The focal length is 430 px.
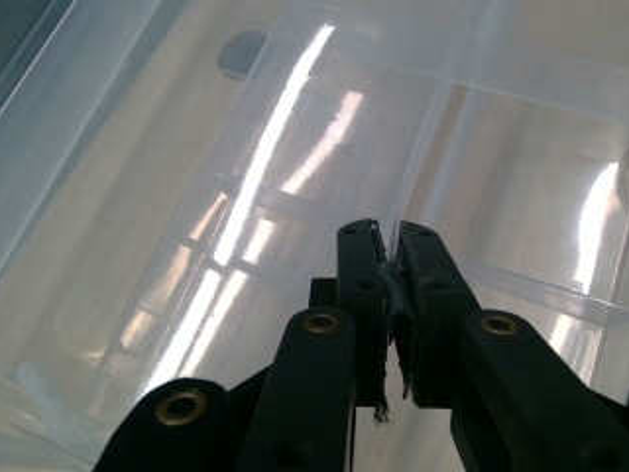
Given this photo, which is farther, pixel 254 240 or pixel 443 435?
pixel 254 240

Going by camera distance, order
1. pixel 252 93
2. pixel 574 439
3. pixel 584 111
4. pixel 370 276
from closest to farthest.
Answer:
pixel 574 439, pixel 370 276, pixel 584 111, pixel 252 93

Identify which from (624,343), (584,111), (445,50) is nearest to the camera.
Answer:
(624,343)

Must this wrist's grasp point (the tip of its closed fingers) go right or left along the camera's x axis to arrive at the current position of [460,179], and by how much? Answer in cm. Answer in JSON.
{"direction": "right", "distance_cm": 8.3}

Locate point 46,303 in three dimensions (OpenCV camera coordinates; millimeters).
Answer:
(-199, 50, 332)

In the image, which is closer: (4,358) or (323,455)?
(323,455)

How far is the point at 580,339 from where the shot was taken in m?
0.244

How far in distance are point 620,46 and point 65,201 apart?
1.444 ft

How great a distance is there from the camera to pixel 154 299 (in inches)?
12.36

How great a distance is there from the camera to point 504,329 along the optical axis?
0.072 m

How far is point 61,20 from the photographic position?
1.382 ft

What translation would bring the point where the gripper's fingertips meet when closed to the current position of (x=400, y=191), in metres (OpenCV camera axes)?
(0.042, -0.039, 0.184)

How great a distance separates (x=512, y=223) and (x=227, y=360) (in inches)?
8.28

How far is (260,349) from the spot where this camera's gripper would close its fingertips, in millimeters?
194

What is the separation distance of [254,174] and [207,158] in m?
0.043

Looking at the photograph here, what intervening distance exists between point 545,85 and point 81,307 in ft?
1.230

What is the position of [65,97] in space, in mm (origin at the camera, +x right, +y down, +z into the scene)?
(-218, -122, 391)

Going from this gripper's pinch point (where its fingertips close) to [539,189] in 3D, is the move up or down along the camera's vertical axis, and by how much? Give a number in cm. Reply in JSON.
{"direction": "up", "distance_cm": 3.9}

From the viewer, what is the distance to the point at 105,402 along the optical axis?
0.299 meters

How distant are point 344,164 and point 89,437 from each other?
0.254 m

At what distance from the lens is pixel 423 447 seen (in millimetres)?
247

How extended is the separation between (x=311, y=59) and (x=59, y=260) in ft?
0.824

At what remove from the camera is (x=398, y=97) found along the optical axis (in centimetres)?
32.0

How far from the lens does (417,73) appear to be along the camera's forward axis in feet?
1.055

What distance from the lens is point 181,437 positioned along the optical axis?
0.055m

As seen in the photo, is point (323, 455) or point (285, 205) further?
point (285, 205)

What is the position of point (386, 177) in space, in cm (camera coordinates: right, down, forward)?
(5.2, -4.1, 30.2)
